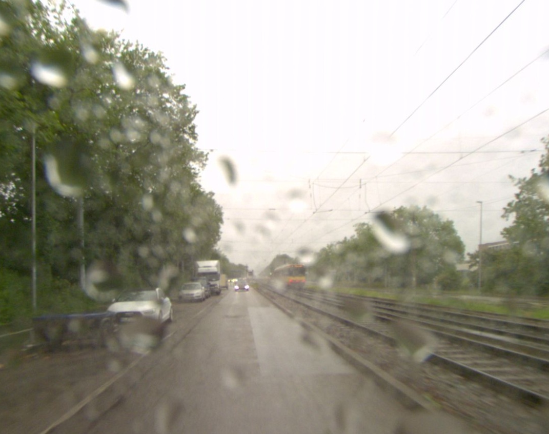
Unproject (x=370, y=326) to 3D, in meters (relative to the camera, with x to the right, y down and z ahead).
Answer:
(3.25, 3.83, 16.06)

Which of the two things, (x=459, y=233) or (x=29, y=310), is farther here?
(x=459, y=233)

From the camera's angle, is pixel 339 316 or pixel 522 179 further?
pixel 522 179

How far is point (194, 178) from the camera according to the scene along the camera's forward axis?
154ft

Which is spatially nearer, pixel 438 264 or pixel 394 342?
pixel 394 342

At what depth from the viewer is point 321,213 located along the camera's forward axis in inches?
1165

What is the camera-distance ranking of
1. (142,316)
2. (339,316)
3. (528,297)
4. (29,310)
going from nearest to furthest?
(142,316), (29,310), (339,316), (528,297)

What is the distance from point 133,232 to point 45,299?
55.7ft

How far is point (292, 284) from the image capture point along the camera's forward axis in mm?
63860

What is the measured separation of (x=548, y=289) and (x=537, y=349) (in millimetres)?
36710

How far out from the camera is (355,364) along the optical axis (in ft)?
26.2

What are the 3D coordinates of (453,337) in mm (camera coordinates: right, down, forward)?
(4673, 3225, 12440)

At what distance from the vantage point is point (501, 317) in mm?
17178

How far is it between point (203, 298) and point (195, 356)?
78.7ft

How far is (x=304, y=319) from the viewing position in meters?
17.7

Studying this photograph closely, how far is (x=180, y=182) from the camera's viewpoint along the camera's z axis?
45.4 m

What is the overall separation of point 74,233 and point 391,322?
1853 centimetres

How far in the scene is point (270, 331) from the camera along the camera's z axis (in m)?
14.4

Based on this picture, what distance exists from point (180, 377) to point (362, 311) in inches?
617

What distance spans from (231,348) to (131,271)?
26.1 m

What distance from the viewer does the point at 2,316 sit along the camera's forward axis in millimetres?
15132

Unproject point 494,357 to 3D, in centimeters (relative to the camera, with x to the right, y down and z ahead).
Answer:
(423, 277, 917)

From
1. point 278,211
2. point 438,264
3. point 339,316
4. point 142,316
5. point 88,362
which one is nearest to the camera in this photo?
point 88,362
